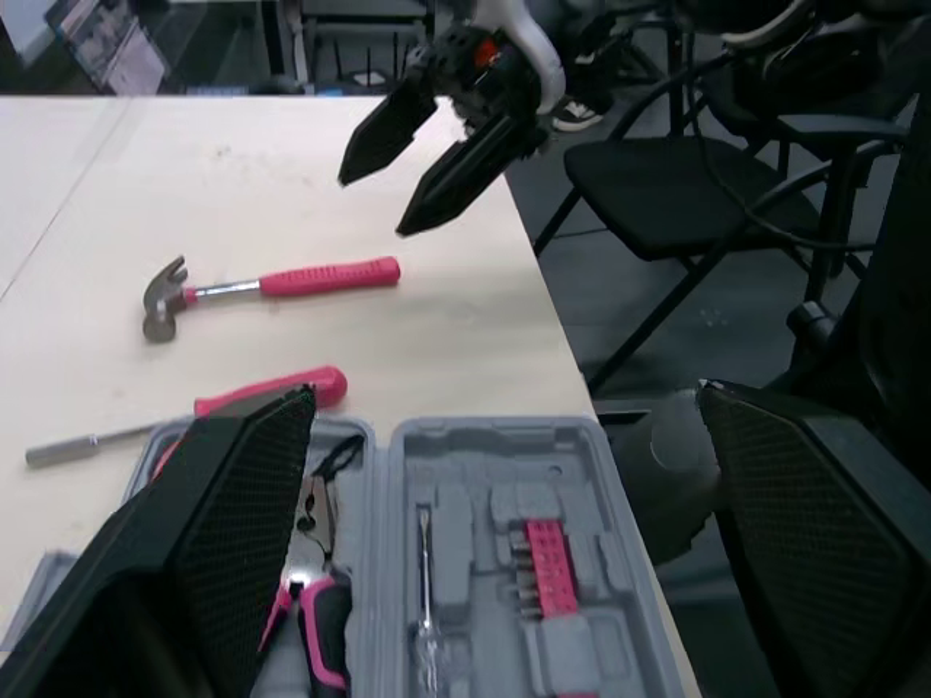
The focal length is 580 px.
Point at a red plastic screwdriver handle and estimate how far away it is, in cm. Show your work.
Location: (376, 272)
Edges: (261, 286), (398, 270)
Size in the image = √((398 - 261)² + (286 - 270)²) = 138 px
True size ≈ 9.7 cm
Depth = focal length × true size / size in the image = 580 × 9.7 / 138 = 40.8 cm
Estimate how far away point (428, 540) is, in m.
0.269
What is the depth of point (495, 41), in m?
0.282
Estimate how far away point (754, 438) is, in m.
0.085
